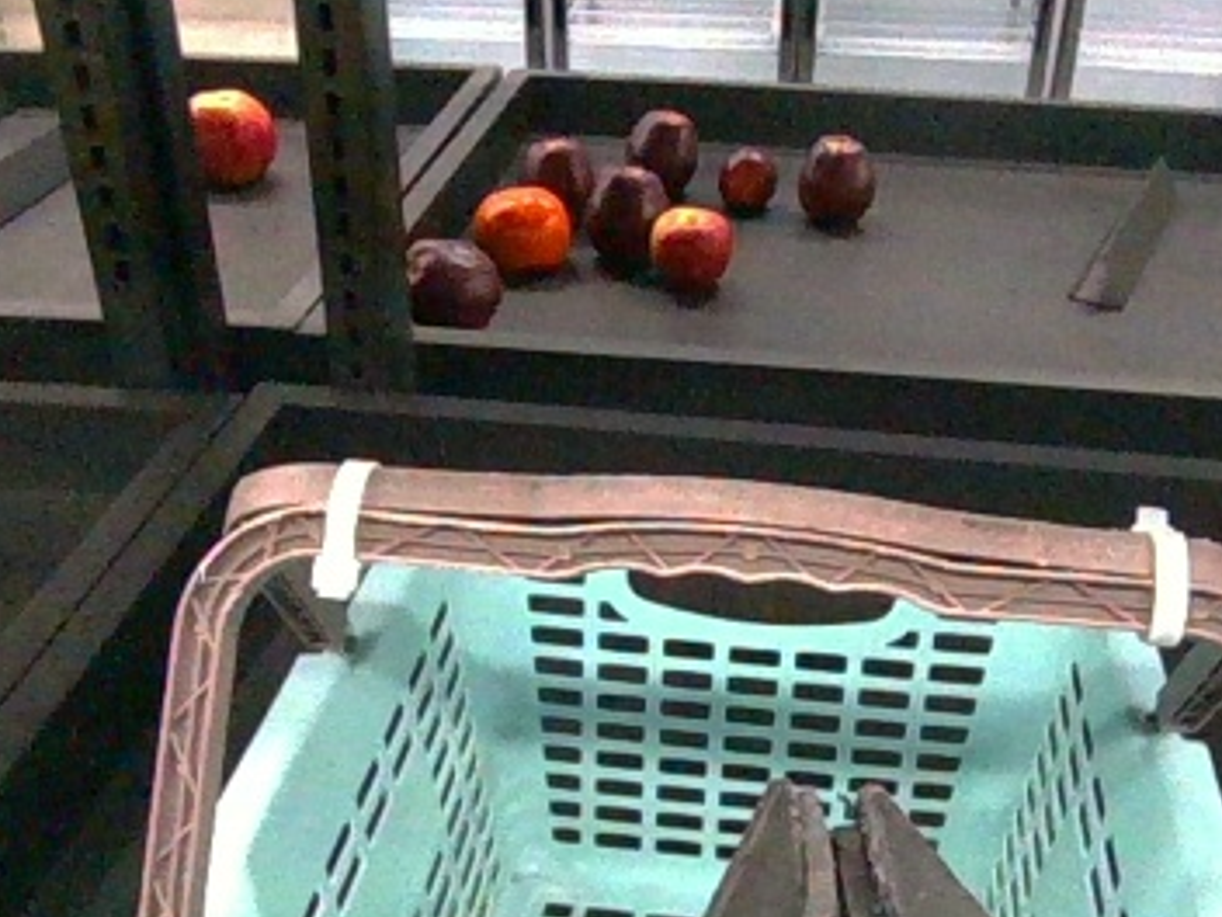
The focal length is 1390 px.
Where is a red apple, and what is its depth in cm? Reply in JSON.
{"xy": [692, 237], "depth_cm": 123.3}
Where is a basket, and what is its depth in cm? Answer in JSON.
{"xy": [470, 835], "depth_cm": 57.3}
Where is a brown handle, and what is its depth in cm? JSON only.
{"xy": [477, 522], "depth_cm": 34.3}
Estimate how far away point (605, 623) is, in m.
0.57
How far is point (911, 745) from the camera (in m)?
0.58
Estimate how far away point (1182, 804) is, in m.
0.41
